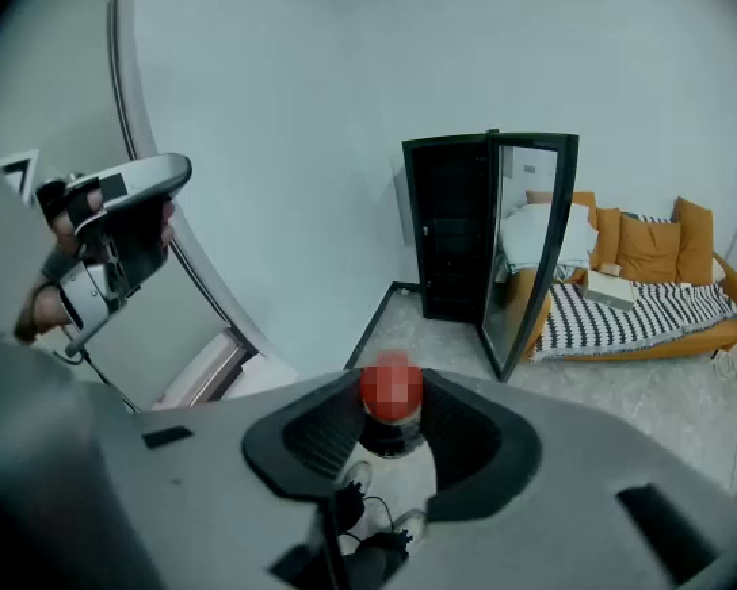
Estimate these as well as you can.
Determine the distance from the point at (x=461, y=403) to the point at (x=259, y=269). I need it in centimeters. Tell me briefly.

64.6 centimeters

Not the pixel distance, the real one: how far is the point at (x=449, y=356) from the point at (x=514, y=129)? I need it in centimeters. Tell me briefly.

126.4 centimeters or so.

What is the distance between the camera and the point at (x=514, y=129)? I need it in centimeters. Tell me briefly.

The point at (x=514, y=129) sits about 64.7 centimeters away.

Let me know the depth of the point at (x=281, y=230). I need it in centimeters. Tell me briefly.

62.8 centimeters from the camera.

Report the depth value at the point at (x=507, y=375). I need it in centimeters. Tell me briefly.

Estimated at 80.6 centimeters.

